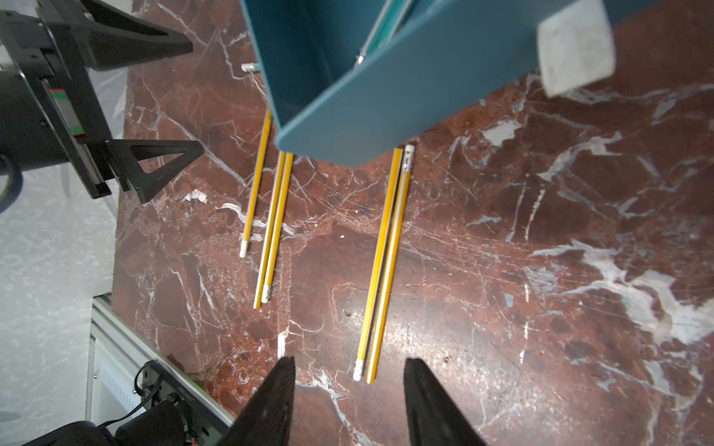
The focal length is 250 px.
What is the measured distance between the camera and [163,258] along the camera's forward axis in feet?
1.211

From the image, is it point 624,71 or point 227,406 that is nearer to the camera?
point 624,71

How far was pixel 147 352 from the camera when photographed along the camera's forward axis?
1.301 ft

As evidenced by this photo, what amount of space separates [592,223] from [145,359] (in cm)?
56.7

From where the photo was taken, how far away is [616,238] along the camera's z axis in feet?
0.483

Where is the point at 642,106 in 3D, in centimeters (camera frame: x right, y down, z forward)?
(16.5, -6.2, 14.1)

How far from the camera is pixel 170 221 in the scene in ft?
1.179

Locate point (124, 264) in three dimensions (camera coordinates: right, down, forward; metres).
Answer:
(-0.382, 0.063, 0.427)

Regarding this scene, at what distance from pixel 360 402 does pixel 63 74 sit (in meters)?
0.302

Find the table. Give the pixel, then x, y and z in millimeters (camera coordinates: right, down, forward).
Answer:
(542, 270), at (126, 28, 164)

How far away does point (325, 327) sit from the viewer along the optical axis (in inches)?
9.53

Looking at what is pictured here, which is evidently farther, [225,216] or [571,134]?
[225,216]

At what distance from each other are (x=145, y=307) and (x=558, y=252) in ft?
1.715

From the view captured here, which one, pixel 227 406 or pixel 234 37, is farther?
pixel 227 406

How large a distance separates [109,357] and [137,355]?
9.4cm

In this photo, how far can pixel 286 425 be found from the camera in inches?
3.33

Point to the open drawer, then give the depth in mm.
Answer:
[385,97], 84 mm

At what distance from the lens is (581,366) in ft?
0.511

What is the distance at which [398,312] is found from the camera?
208mm
